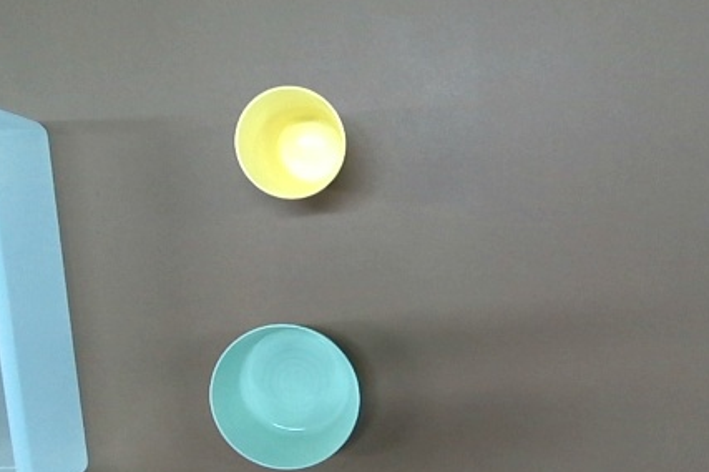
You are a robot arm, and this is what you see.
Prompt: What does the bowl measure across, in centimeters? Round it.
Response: 12 centimetres.

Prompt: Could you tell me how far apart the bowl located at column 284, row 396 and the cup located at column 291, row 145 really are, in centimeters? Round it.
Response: 21 centimetres.

